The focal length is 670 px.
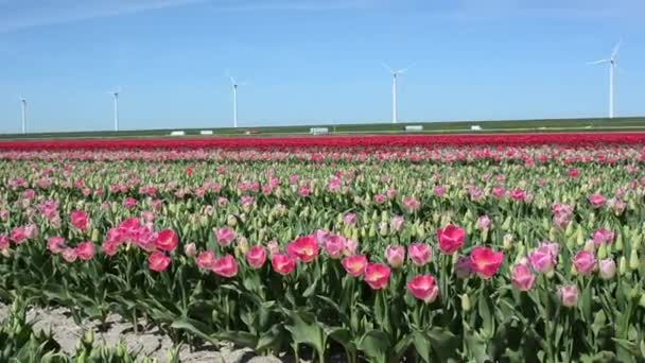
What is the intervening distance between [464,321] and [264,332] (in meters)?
1.18

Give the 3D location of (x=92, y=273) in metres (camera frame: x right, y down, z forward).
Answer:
(-1.52, 0.61, 4.47)

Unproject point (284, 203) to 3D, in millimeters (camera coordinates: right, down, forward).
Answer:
(-460, 265, 8227)

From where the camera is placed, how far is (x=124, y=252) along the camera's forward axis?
177 inches

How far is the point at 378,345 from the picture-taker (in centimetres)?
319

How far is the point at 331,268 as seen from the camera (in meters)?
3.62

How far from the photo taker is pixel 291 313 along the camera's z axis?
3.44m

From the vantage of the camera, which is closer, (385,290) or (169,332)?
(385,290)

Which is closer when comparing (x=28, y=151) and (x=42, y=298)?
(x=42, y=298)

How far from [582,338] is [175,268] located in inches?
95.2

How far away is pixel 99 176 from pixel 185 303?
7286 millimetres

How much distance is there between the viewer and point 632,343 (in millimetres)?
2730

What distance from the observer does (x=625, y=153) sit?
14.1 meters

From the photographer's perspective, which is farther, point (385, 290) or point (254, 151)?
point (254, 151)

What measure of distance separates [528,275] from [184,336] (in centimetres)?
222

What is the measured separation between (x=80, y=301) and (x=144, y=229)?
884 mm

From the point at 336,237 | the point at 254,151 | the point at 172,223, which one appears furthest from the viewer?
the point at 254,151

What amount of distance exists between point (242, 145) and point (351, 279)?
63.2ft

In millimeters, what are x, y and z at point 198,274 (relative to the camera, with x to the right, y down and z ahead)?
(-749, 563, 4086)

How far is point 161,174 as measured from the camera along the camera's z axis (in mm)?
11312

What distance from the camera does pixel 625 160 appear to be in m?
12.8

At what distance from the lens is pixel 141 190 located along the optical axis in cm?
806

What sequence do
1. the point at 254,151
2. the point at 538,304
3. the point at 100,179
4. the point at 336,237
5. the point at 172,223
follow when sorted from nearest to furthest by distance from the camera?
the point at 538,304
the point at 336,237
the point at 172,223
the point at 100,179
the point at 254,151
